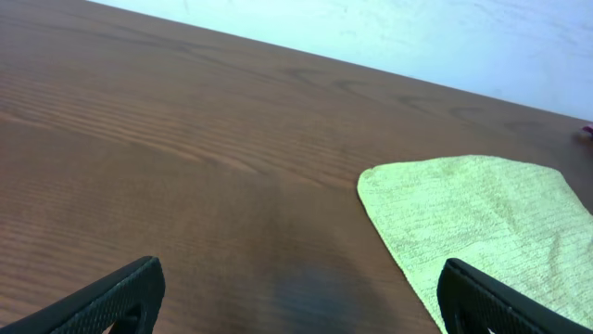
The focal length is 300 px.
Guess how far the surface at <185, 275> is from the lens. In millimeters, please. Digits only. 230
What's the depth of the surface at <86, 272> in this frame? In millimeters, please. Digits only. 217
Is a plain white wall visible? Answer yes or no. Yes.
